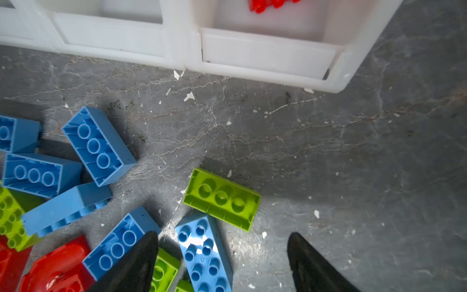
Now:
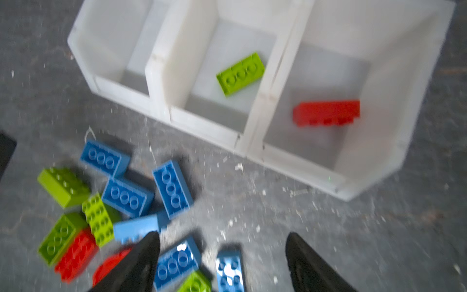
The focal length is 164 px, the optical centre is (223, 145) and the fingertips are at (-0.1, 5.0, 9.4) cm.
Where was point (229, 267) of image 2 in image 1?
[195, 233]
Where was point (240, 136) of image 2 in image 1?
[162, 30]
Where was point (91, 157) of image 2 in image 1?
out of view
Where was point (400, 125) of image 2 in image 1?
out of view
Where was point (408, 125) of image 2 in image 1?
out of view
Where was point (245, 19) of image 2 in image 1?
out of view
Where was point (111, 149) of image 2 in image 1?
[3, 115]
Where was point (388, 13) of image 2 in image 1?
out of view
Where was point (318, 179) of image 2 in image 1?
[297, 67]
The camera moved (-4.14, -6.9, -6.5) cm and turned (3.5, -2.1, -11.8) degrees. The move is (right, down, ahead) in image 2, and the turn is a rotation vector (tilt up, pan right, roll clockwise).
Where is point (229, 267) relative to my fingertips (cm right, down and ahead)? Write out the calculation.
In image 1: (195, 233)
Lens distortion: small
Corrected for the turn = (195, 233) rotated by (-3.5, 2.1, 11.8) degrees = (181, 238)
Shift in x = 181 - 229 = -48 px
Pixels from centre = 181 - 223 = -42 px
Depth = (focal length × move right - pixels from centre × move ahead) / shift = (164 × (-4.14) - (-42) × (-6.5)) / (-48) = (-678.96 - 273) / (-48) = -951.96 / (-48) = 19.8 cm
Right of the camera ≈ 0.8 cm
Down from the camera ≈ 13.8 cm
Offset = (right, down, depth) - fingertips = (0.8, 13.8, 19.8) - (-0.1, 5.0, 9.4) = (0.9, 8.8, 10.4) cm
Would the fingertips close on that exact spot? no
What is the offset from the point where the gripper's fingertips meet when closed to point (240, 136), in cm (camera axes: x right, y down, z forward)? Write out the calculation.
In image 1: (162, 30)
Lens distortion: small
Corrected for the turn = (162, 30) rotated by (-3.5, 2.1, 11.8) degrees = (193, 37)
Shift in y = 37 - 136 = -99 px
Pixels from centre = 37 - 145 = -108 px
Depth = (focal length × move down - pixels from centre × move ahead) / shift = (164 × (-6.9) - (-108) × (-6.5)) / (-99) = (-1131.6 - 702) / (-99) = -1833.6 / (-99) = 18.5 cm
Right of the camera = (x - centre x) × depth / focal length = (240 - 223) × 18.5 / 164 = 1.9 cm
Down from the camera = (y - centre y) × depth / focal length = (136 - 145) × 18.5 / 164 = -1.0 cm
Offset = (right, down, depth) - fingertips = (1.9, -1.0, 18.5) - (-0.1, 5.0, 9.4) = (2.0, -6.0, 9.1) cm
Would the fingertips close on that exact spot? no
